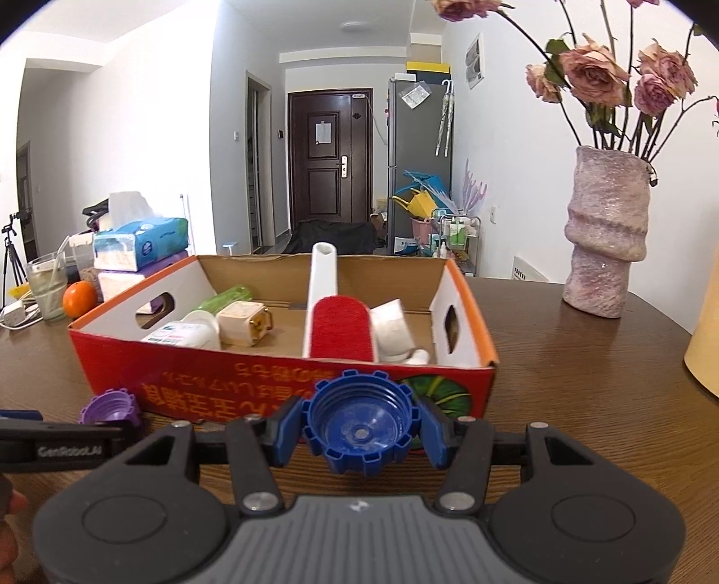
Please give distance of point (186, 407) from point (538, 143). Give it in cm. Leave out the unit.
Answer: 139
what is distance of point (244, 187) to the camera
Give it in cm. Leave out the unit.
Answer: 306
Between point (244, 187) and point (547, 323), what's the distance in cm? Leave out the unit.
Answer: 334
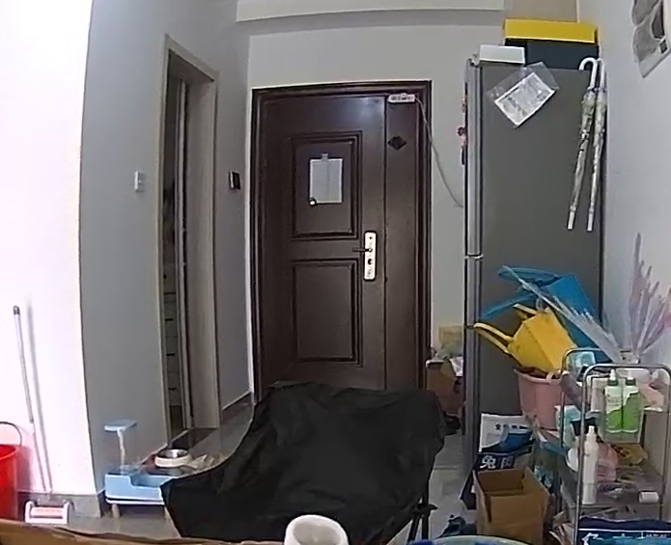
Please give distance of point (307, 340) from point (63, 196). Give it in cm. Leave out the unit.
Answer: 237
what is distance of point (669, 68) to the camera
Give it in cm. Leave out the unit.
Answer: 186
Between point (472, 206) and point (669, 68), what's the distance in cm? Leave out the unit.
Answer: 113
